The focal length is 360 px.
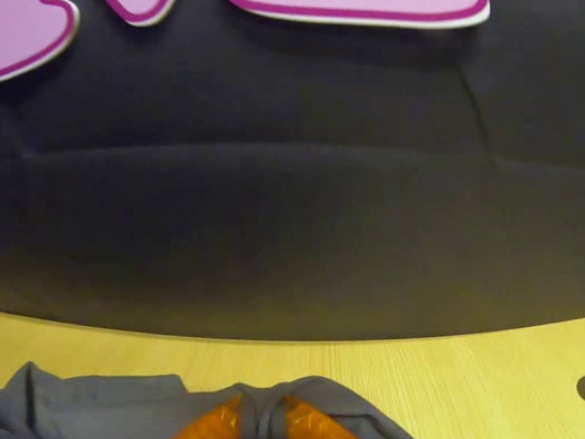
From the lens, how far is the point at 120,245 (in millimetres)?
259

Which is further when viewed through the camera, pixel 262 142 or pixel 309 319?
pixel 309 319

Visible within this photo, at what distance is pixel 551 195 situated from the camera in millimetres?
233

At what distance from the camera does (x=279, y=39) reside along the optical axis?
17.4 centimetres

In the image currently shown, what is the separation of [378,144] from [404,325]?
0.213 m

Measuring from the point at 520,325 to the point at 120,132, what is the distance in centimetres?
44.7

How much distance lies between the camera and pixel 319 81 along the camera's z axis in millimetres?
190

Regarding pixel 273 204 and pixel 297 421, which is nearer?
pixel 297 421

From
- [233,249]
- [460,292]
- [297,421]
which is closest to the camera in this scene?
[297,421]

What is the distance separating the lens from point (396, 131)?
208 millimetres

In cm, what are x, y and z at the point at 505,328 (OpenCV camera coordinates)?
(25.0, 13.6, 33.9)

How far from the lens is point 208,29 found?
16.9 centimetres

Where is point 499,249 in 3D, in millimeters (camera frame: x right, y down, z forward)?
(177, 26, 266)

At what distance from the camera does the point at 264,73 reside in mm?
186

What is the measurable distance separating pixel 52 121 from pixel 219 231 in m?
0.152

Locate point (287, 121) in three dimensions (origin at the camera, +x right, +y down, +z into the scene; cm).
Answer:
(-0.2, -6.6, 20.4)

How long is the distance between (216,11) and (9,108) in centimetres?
16.5

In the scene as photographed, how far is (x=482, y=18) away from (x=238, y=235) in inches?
9.33

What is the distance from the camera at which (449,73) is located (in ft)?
0.604

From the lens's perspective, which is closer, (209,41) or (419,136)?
(209,41)

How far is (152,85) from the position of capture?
0.186 meters

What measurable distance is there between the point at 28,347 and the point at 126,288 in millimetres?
197

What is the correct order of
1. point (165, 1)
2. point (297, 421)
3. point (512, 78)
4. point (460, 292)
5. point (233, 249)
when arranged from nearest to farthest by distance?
point (297, 421) → point (165, 1) → point (512, 78) → point (233, 249) → point (460, 292)
